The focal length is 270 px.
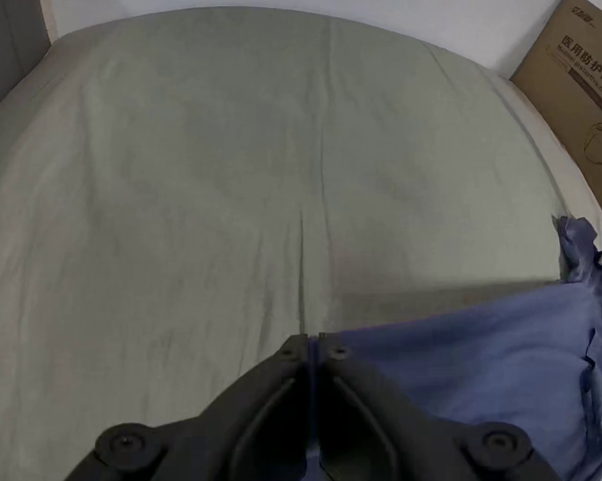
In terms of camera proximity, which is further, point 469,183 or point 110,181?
point 469,183

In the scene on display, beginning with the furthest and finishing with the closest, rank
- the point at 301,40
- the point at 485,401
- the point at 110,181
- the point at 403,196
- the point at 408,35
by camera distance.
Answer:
the point at 408,35 > the point at 301,40 > the point at 403,196 > the point at 110,181 > the point at 485,401

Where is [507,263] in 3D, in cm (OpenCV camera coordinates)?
(23.5, 2.9, 24.3)

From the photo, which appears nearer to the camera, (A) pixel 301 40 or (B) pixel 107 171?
(B) pixel 107 171

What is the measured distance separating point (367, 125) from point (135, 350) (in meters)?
0.327

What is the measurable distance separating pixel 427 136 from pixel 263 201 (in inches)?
9.76

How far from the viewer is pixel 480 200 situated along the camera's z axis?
0.913ft

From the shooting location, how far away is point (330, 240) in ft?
0.709

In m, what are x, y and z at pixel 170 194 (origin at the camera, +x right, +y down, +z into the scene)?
(-0.113, -0.038, 0.209)

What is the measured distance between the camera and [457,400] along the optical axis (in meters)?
0.164

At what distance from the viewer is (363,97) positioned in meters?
0.328

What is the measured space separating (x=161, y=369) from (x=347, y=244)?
0.560ft

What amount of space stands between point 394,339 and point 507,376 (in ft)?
0.428

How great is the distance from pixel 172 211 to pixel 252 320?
11.0cm

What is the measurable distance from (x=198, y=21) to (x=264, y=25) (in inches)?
5.62

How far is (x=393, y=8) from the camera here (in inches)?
19.47

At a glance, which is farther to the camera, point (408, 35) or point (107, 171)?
point (408, 35)

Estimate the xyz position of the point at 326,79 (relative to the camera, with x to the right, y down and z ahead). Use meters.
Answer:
(0.034, -0.232, 0.335)

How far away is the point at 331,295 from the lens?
195mm

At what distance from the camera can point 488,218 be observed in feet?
0.877

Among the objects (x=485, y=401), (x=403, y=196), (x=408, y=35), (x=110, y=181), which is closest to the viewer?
(x=485, y=401)

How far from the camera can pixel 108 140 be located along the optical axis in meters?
0.225

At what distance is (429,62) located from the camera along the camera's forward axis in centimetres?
47.6
